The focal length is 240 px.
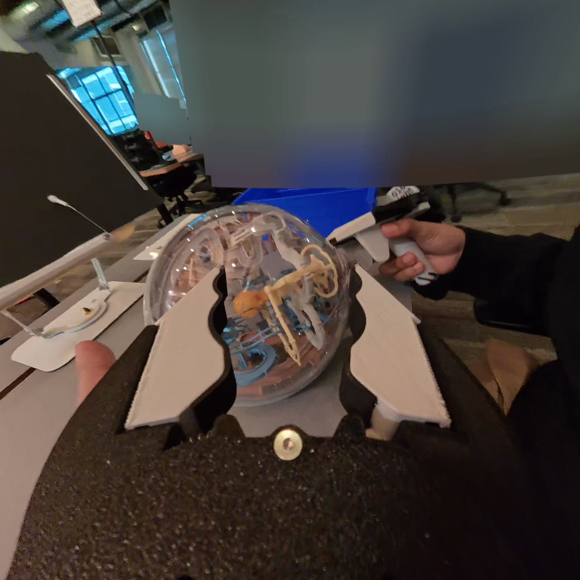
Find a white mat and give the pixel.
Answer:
(62,339)

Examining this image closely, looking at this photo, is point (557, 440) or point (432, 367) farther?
point (557, 440)

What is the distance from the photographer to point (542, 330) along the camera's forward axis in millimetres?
336

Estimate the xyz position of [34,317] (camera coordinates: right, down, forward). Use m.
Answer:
(-2.092, 0.226, 1.993)

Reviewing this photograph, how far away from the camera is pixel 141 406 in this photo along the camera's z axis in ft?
0.21

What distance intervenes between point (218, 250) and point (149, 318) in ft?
0.25

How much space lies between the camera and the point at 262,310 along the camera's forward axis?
0.611ft

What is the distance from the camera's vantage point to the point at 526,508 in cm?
4.8

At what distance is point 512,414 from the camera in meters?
0.26

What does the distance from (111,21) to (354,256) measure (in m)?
7.52

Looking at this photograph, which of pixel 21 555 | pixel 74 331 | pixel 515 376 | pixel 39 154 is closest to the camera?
pixel 21 555

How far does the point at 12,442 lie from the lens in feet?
1.03

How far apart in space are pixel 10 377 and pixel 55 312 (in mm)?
177

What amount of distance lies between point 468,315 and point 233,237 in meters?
1.31

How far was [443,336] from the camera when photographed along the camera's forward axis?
108.7 centimetres

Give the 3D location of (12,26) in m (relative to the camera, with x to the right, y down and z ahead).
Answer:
(-4.967, -4.718, 4.351)

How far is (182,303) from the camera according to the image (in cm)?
10.1

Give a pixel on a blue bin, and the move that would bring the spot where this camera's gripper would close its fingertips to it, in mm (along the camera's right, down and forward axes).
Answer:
(314, 204), offset (48, -156, 330)

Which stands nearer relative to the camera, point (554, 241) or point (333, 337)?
point (333, 337)
